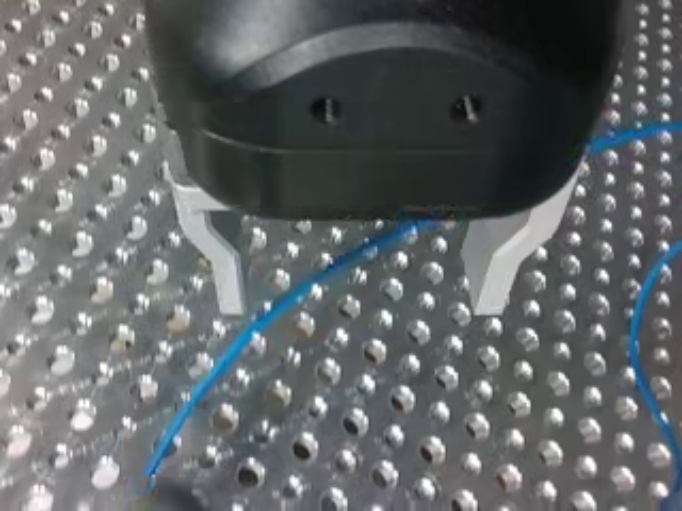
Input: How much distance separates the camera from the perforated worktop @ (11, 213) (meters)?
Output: About 0.229 meters.
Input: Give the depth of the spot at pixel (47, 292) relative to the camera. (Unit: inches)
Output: The spot at pixel (47, 292) sits about 8.5 inches away.
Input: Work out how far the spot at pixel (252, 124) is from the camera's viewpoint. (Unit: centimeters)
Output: Maybe 7.9 centimeters.
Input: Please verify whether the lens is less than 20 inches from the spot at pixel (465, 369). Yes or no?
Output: yes
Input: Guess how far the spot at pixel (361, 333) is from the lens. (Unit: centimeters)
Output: Roughly 24.0 centimeters from the viewpoint.
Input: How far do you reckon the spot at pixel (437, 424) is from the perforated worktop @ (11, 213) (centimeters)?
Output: About 17.0 centimeters, straight-line.
